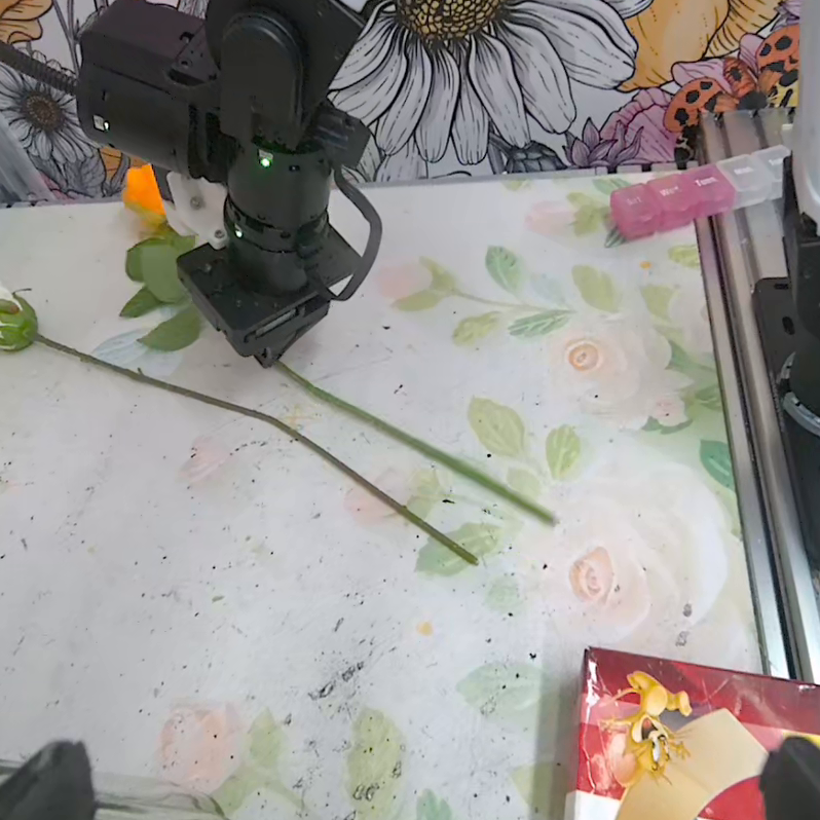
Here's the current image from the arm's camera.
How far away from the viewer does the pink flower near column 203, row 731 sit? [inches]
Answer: 14.3 in
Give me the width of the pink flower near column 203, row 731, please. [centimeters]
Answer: 4.3 cm
